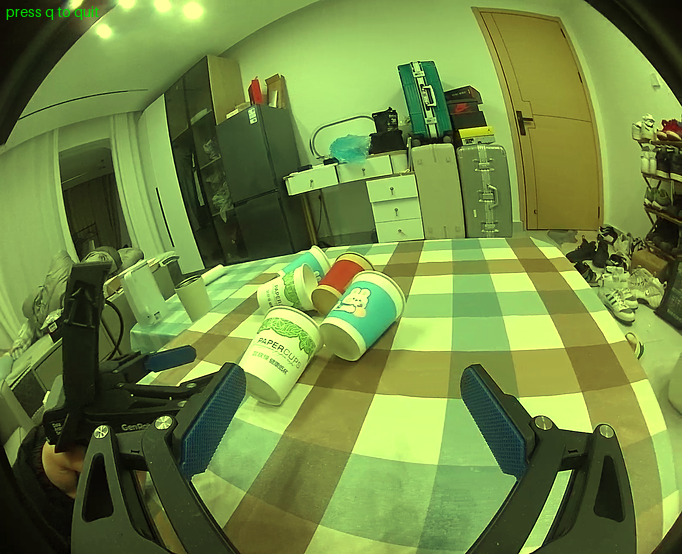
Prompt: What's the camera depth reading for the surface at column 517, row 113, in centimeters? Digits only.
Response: 147.8

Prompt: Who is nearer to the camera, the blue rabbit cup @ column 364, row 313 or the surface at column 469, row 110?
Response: blue rabbit cup @ column 364, row 313

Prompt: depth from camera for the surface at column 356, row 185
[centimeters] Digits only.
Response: 215.1

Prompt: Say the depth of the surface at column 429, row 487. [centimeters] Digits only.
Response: 13.4

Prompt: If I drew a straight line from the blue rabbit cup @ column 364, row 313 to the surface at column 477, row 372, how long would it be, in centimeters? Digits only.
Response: 17.0

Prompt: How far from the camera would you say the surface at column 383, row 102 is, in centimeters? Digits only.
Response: 175.1

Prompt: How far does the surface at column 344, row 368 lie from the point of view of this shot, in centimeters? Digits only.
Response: 26.6

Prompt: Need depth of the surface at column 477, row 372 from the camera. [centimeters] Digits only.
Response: 9.8

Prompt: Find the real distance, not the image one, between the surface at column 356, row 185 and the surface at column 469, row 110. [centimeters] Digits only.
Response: 116.5

